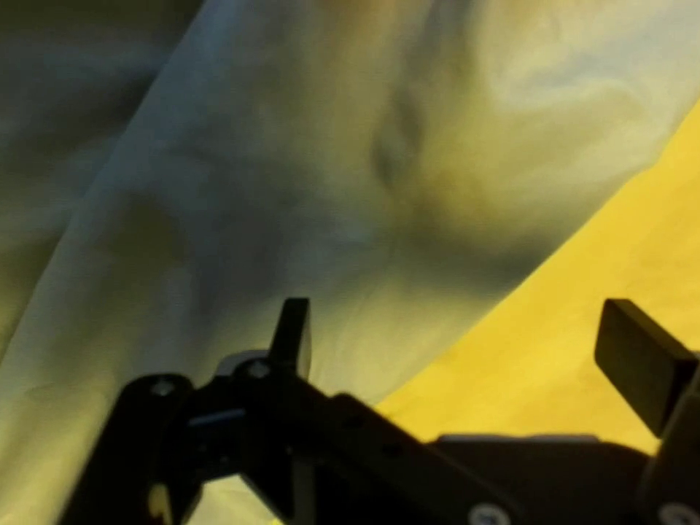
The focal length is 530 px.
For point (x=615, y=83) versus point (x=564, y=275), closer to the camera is point (x=615, y=83).
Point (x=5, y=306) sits 19.9 cm from the camera.
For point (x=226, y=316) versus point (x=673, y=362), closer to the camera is point (x=673, y=362).
